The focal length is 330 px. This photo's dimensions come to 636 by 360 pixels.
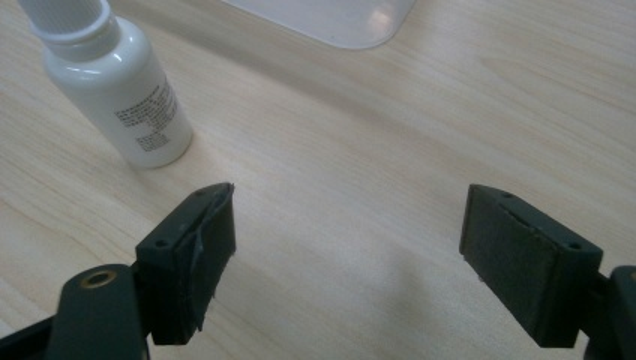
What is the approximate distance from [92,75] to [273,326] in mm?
98

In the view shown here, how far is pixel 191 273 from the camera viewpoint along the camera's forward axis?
2.66 inches

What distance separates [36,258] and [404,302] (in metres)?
0.138

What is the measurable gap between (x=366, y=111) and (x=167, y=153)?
91mm

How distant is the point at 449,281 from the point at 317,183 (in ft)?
0.211

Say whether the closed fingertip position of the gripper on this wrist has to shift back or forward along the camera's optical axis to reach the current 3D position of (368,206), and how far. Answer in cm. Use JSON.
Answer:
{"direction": "forward", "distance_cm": 2.3}

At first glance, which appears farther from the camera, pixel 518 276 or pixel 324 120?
pixel 324 120

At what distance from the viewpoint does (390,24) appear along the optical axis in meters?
0.184

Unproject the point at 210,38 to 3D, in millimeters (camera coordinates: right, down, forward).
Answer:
(-57, -77, 175)

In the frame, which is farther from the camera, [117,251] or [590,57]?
[590,57]

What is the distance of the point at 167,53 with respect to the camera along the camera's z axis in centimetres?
16.9

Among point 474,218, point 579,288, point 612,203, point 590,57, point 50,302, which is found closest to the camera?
point 579,288

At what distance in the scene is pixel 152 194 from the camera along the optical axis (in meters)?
0.134

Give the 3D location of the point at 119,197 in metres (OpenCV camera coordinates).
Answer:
(-0.081, 0.007, 0.133)

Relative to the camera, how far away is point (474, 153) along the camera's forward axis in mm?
149

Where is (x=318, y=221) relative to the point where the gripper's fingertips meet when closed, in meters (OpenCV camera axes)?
(-0.008, 0.008, 0.019)

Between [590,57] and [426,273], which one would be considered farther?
[590,57]

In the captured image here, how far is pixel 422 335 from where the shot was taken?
0.377 feet

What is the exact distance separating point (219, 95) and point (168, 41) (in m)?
0.048

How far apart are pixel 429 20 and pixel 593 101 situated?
95mm

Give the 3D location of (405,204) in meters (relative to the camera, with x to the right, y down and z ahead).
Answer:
(0.037, 0.010, 0.137)

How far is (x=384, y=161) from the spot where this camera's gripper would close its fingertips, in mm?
43

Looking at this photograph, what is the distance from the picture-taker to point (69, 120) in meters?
0.148

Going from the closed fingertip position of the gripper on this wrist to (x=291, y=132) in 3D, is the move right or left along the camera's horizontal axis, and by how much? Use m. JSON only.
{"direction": "left", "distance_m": 0.020}

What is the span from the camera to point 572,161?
150 millimetres

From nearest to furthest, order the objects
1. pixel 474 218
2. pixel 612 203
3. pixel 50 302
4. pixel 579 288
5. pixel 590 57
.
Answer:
pixel 579 288 → pixel 474 218 → pixel 50 302 → pixel 612 203 → pixel 590 57

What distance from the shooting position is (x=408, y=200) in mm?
138
